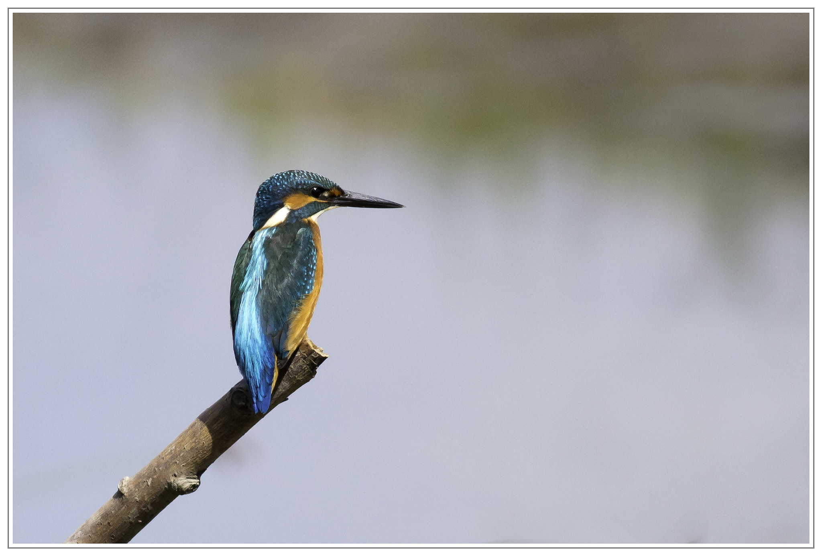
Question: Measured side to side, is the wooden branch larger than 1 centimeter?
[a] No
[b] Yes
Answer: [b] Yes

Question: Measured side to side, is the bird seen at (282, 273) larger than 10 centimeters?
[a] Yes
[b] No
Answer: [b] No

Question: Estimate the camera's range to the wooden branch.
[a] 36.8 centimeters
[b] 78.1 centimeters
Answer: [a] 36.8 centimeters

